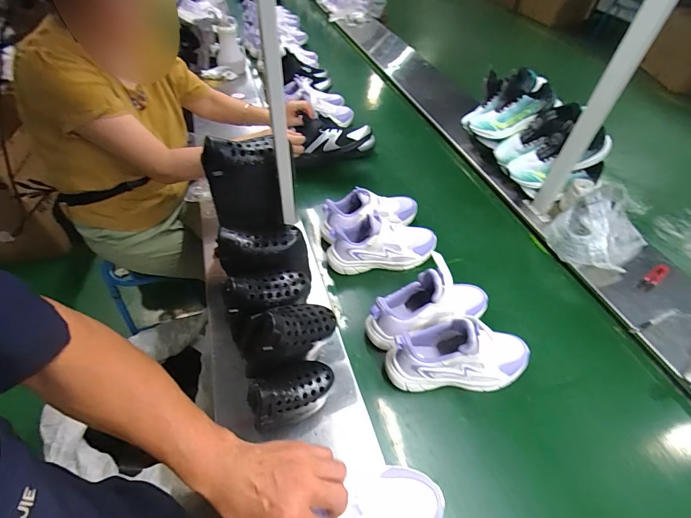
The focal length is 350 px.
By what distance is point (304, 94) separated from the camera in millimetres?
1157

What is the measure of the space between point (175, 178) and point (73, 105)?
221mm

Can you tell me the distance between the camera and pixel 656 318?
2.296ft

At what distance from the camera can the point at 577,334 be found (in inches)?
28.19

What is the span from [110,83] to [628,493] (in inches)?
46.56

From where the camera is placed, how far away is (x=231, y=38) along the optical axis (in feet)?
4.656

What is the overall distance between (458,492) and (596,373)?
34.8cm

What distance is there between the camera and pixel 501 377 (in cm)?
61.9

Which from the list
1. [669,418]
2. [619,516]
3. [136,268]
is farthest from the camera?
[136,268]

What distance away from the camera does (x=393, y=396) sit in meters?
0.624

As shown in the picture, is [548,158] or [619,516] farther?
[548,158]

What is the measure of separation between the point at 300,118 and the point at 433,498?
3.027ft

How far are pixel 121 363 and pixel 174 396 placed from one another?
6.0cm

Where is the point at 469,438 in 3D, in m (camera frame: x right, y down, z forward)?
(0.207, 0.298, 0.588)

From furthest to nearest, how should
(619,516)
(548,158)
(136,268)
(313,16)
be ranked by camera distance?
(313,16)
(136,268)
(548,158)
(619,516)

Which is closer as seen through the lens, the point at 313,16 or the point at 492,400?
the point at 492,400

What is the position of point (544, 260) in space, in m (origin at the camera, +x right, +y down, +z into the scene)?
(0.473, 0.005, 0.842)

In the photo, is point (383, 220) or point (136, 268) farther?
point (136, 268)

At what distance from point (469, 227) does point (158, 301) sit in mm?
1251

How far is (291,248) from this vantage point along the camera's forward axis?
622 mm

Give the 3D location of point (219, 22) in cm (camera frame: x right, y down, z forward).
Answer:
(-48.3, -90.8, 135.6)

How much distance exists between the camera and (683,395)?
0.629m

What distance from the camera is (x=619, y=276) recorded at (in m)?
0.791
